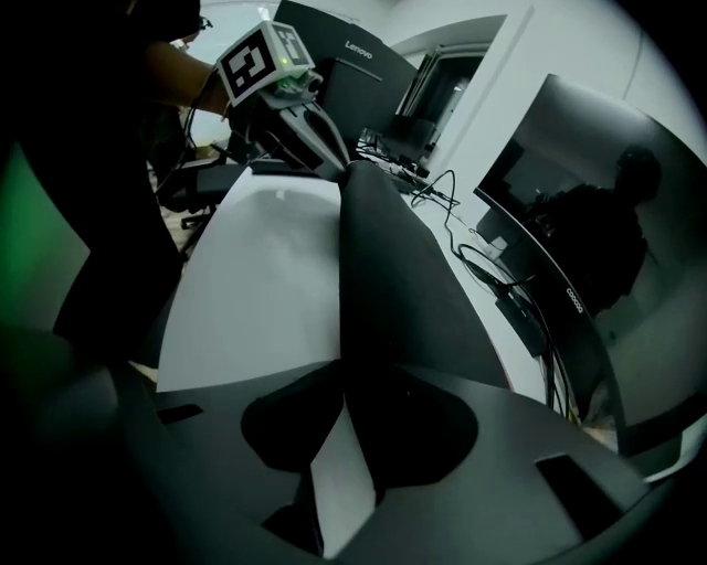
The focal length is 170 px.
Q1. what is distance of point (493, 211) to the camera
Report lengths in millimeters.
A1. Its depth is about 361 millimeters.

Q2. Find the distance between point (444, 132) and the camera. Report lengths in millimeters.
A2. Estimated at 545 millimeters.

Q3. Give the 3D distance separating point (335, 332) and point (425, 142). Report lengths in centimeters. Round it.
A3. About 81 centimeters, straight-line.

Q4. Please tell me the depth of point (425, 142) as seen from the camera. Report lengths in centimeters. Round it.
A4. The depth is 56 centimeters.

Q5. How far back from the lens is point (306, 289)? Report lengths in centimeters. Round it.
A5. Maybe 15 centimeters.

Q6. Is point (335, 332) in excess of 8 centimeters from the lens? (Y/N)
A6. Y.

